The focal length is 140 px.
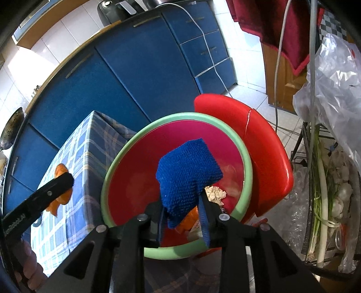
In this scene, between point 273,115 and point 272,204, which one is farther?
point 273,115

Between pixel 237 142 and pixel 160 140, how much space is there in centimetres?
16.5

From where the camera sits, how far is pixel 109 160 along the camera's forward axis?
28.9 centimetres

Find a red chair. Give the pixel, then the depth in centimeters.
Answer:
(266, 144), 17.5 centimeters

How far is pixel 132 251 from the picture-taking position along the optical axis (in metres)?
0.05

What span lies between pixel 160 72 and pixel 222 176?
0.70m

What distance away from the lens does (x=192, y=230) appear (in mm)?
267

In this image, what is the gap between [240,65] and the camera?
32.01 inches

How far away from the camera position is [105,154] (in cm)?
28.2

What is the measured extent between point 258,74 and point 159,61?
0.70m

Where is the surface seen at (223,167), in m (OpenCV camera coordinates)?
(0.092, 0.024, 0.286)

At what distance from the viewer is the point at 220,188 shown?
367 millimetres

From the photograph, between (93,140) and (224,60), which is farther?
(224,60)

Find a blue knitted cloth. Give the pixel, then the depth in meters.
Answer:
[188,167], 0.114 meters

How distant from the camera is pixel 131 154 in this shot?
0.900 feet

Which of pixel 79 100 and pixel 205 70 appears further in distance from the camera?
pixel 205 70

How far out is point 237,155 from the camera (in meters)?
0.20

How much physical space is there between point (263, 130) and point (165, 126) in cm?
18.7

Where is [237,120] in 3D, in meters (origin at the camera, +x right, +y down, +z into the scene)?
(0.102, -0.064, 0.229)
